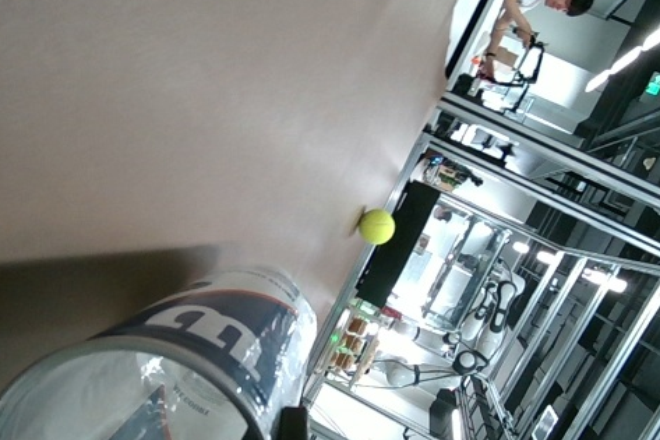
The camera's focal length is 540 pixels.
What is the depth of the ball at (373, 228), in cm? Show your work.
Real size ~ 6.3 cm
Edge pixels: (364, 238), (388, 214)
Size in the image = sqrt((388 - 364)**2 + (238 - 214)**2) = 34 px
Depth = focal length * real size / size in the image = 540 * 6.3 / 34 = 100.1 cm
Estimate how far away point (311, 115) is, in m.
0.37
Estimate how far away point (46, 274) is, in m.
0.17
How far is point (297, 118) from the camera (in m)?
0.34
